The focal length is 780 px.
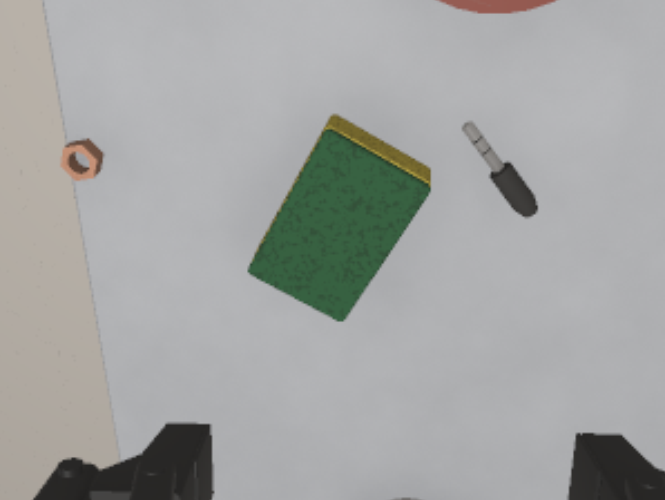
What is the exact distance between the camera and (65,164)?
0.431 meters

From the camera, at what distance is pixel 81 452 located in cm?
143.6

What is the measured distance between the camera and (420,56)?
0.393m

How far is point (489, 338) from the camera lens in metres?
0.459

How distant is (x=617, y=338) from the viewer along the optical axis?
0.449 meters

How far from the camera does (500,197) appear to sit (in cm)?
42.0
